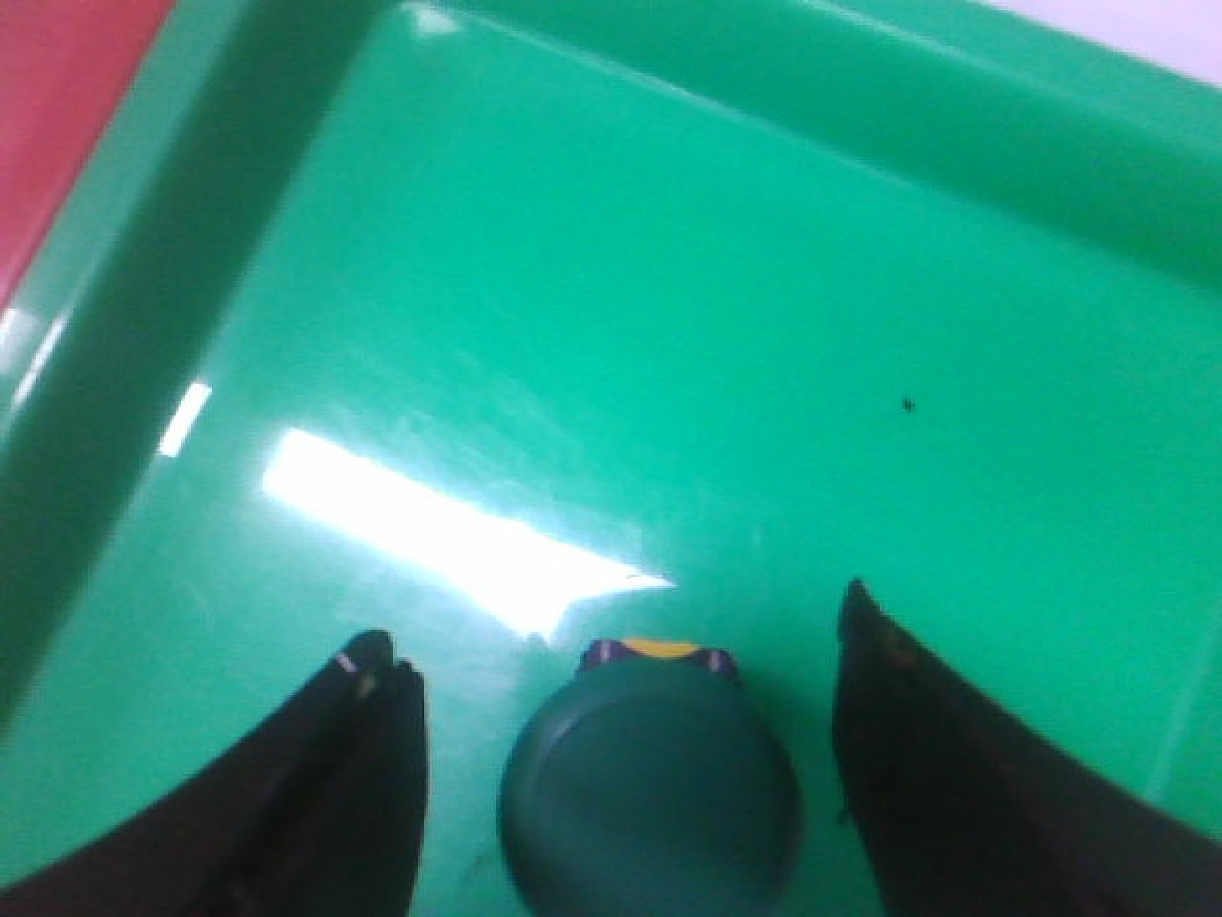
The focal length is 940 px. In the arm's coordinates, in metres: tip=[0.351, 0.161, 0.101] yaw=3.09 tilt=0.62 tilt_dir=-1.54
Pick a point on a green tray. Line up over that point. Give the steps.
Green tray: at (575, 306)
Going straight down, the gripper lands at: (630, 694)
Offset right in the image ≈ -0.014 m
Offset up in the image ≈ 0.083 m
Image right, in the arm's axes = (cos(yaw), sin(yaw)) = (cos(3.09), sin(3.09)) = (-0.999, 0.052)
Image up, in the arm's axes = (-sin(yaw), cos(yaw)) = (-0.052, -0.999)
Move = offset right × image right + offset up × image up = -0.014 × (-0.999, 0.052) + 0.083 × (-0.052, -0.999) = (0.010, -0.084) m
Target = tip + move = (0.351, 0.161) + (0.010, -0.084) = (0.361, 0.077) m
Distance to move = √(0.010² + (-0.084)²) = 0.085 m
Already lined up (within 0.02 m)? 0.085 ≥ 0.02, so no
